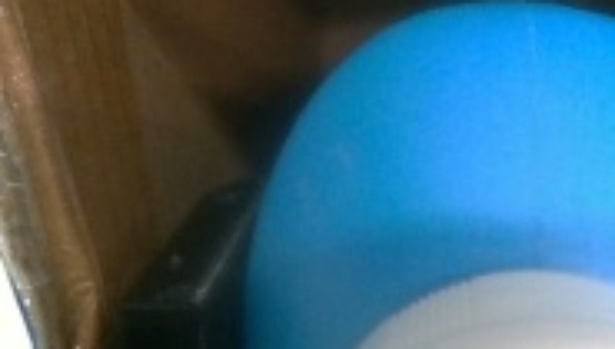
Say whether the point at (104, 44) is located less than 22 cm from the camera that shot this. yep
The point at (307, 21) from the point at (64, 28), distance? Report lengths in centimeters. 13 cm
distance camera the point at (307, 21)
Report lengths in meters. 0.20 m
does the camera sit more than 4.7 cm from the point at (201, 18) yep
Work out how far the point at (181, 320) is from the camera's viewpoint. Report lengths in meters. 0.08 m
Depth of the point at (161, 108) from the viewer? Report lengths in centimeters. 9 cm
